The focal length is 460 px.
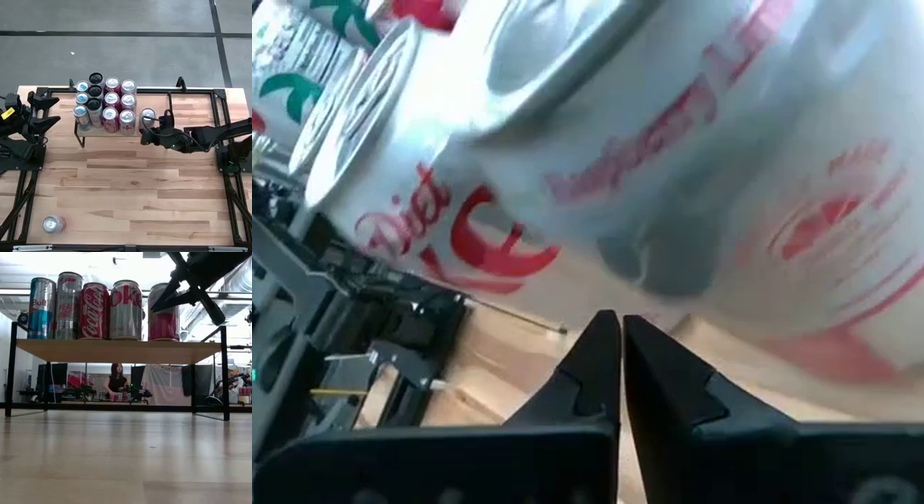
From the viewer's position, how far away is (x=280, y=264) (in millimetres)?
529

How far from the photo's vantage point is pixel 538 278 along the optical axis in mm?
128

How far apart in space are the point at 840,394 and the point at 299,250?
565 millimetres

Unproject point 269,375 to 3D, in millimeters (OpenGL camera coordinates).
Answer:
(-607, -236, -854)

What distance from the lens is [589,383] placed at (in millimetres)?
70

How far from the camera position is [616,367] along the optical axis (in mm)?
76

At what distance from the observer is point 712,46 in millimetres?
72

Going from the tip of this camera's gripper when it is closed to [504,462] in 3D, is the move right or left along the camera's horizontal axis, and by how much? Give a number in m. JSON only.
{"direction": "left", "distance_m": 0.017}

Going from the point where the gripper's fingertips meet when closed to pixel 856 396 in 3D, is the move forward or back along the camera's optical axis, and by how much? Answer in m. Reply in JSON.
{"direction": "forward", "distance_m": 0.142}

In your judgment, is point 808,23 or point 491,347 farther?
point 491,347

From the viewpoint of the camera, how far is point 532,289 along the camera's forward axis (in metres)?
0.131

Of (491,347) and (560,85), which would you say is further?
(491,347)

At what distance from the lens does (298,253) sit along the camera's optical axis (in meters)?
0.530

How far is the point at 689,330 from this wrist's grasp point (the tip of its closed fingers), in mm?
248

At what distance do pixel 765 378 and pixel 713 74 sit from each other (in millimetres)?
259

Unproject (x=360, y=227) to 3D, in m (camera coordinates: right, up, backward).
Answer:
(-0.055, 0.006, -0.108)

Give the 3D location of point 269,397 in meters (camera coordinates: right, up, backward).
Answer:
(-0.596, -0.274, -0.838)

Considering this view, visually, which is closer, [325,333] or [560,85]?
[560,85]

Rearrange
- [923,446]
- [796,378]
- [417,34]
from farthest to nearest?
[796,378], [417,34], [923,446]

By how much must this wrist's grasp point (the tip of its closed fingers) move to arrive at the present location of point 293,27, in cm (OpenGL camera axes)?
(-13.2, 11.2, -7.7)

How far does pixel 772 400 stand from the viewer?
0.282m

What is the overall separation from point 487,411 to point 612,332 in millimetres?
429

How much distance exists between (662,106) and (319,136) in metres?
0.129

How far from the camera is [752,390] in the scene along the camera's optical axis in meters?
0.294

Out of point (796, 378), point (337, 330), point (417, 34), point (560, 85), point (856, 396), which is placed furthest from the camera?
point (337, 330)

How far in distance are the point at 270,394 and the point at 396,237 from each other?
3.157ft
